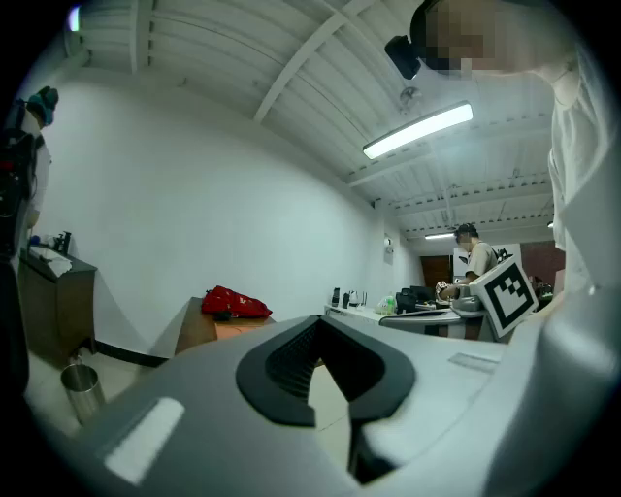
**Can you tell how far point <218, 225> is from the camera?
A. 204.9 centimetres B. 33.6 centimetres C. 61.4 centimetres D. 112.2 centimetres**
D.

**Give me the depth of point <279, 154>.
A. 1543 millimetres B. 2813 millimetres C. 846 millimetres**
A.

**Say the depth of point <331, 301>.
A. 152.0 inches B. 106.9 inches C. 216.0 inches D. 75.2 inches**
D.

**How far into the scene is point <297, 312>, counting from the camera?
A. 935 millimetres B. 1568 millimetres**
B.

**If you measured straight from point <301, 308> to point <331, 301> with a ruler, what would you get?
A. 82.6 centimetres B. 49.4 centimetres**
B.

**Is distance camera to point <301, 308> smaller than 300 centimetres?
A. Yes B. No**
A.

